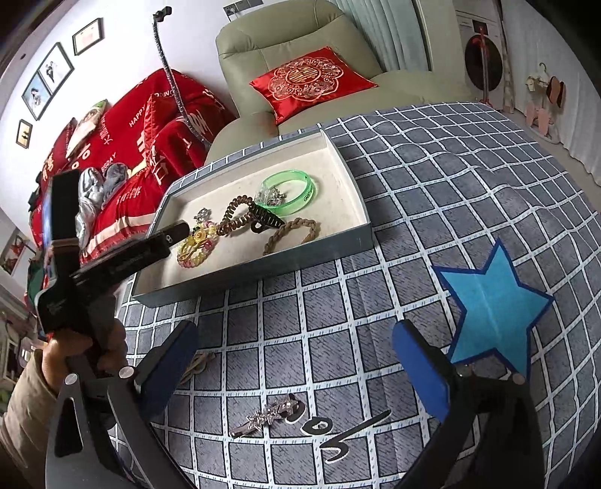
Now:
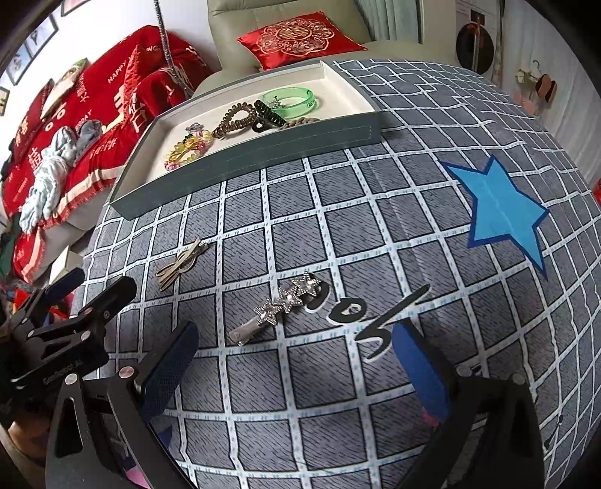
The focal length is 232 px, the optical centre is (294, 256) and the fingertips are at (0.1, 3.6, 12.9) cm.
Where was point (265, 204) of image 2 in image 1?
[260, 324]
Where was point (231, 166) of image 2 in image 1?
[233, 277]
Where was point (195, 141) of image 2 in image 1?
[202, 238]
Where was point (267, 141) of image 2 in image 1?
[263, 261]
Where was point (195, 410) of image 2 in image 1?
[206, 472]
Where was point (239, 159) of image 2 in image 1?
[239, 272]
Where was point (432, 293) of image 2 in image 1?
[391, 418]
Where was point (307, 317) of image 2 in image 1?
[286, 426]
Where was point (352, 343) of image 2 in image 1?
[317, 449]
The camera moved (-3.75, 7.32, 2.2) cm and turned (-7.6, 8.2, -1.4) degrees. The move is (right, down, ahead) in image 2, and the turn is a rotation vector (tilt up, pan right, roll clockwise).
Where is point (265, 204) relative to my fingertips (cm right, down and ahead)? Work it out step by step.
In image 1: (260, 324)
Lens distortion: small
Without the rotation = (260, 324) rotated by (7.6, -8.2, 1.4) degrees = (225, 292)
Shift in y = 292 - 204 = 88 px
Pixels from centre = 292 - 256 = 36 px
Depth = (focal length * move down - pixels from centre * move ahead) / shift = (232 * 7.32 - 36 * 2.2) / 88 = (1698.24 - 79.2) / 88 = 1619.04 / 88 = 18.4 cm
Right of the camera = (x - centre x) * depth / focal length = (265 - 294) * 18.4 / 232 = -2.3 cm
Down from the camera = (y - centre y) * depth / focal length = (204 - 256) * 18.4 / 232 = -4.1 cm
Offset = (right, down, depth) - fingertips = (-2.3, -4.1, 18.4) - (0.1, 3.6, 12.9) = (-2.4, -7.7, 5.5) cm
Between the fingers? no
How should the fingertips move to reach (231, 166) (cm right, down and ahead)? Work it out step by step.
In image 1: (233, 277)
Lens distortion: too large to triangulate
Estimated depth ≈ 18.9 cm
Right of the camera ≈ -5.5 cm
Down from the camera ≈ -8.1 cm
Offset = (right, down, depth) - fingertips = (-5.5, -8.1, 18.9) - (0.1, 3.6, 12.9) = (-5.6, -11.7, 6.0) cm
Between the fingers? no
